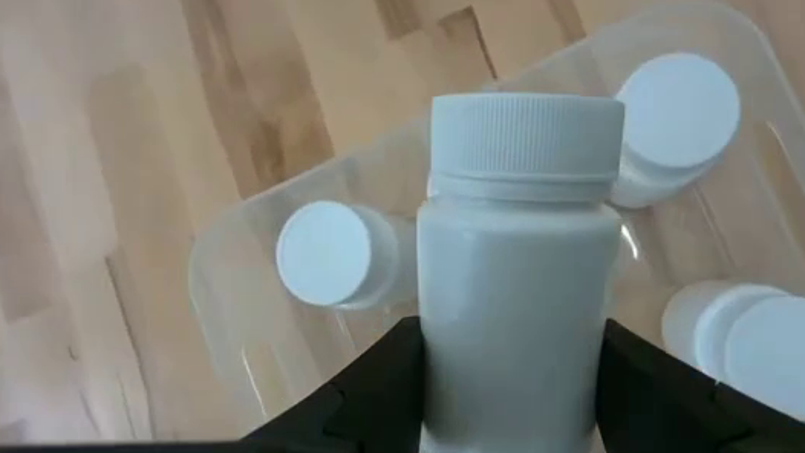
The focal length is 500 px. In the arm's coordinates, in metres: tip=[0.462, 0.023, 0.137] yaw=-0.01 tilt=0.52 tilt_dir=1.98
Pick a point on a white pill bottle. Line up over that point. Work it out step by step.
White pill bottle: pixel (514, 280)
Spot straight below the gripper: (507, 340)
Gap right in the picture ≈ 0.005 m
Gap up in the picture ≈ 0.011 m
Picture right, in the arm's axes = (cos(yaw), sin(yaw)) = (cos(-0.01), sin(-0.01)) = (1.000, -0.010)
Picture up, in the arm's axes = (-sin(yaw), cos(yaw)) = (0.010, 1.000)
Move = gap right × picture right + gap up × picture up = 0.005 × (1.000, -0.010) + 0.011 × (0.010, 1.000) = (0.005, 0.011) m
Goal = tip + move = (0.462, 0.023) + (0.005, 0.011) = (0.467, 0.034) m
Length of the move = √(0.005² + 0.011²) = 0.012 m
Lined up to begin with (within 0.02 m)? 0.012 < 0.02, so yes
